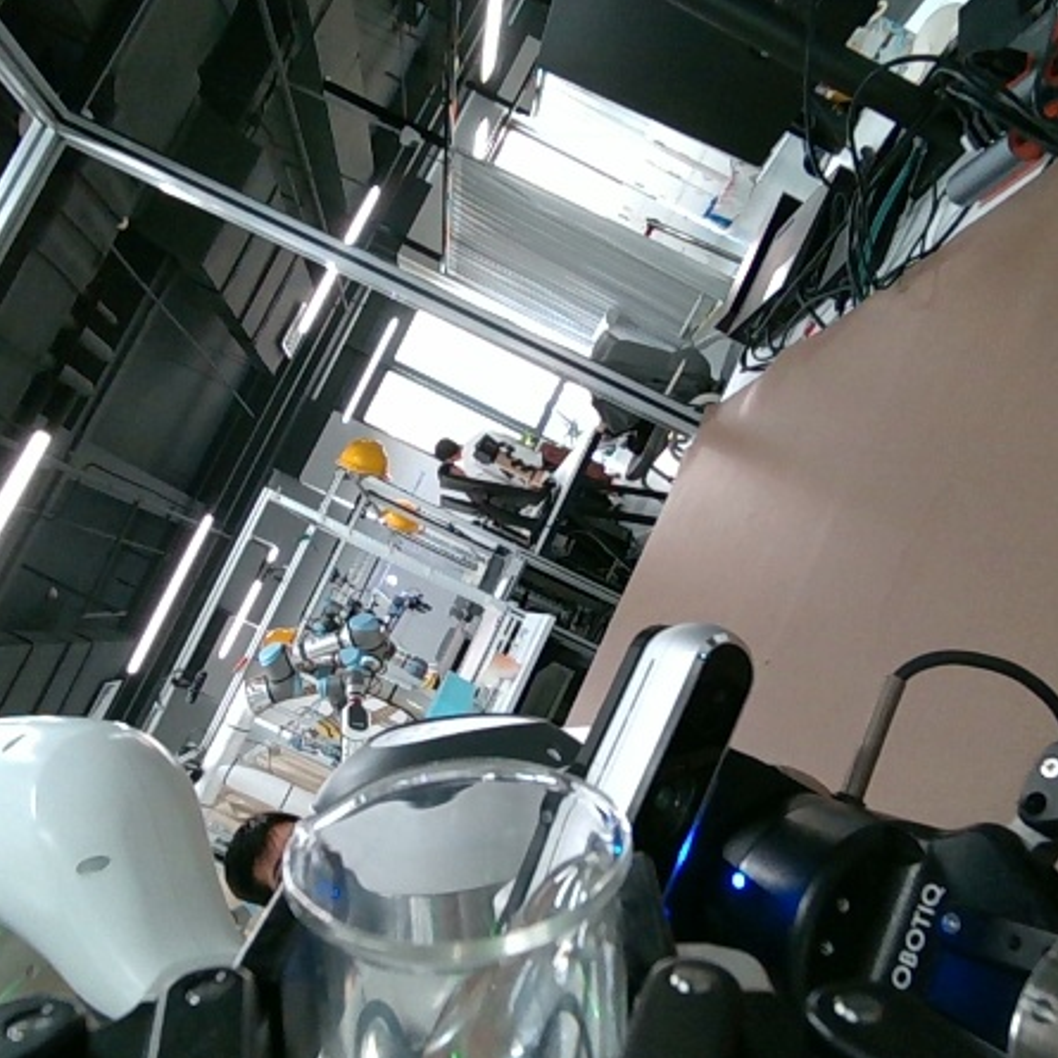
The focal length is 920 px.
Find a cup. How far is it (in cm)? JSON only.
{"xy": [452, 890], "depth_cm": 15.3}
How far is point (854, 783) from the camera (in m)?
0.318
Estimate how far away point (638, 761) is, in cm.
27.5
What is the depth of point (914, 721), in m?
0.504
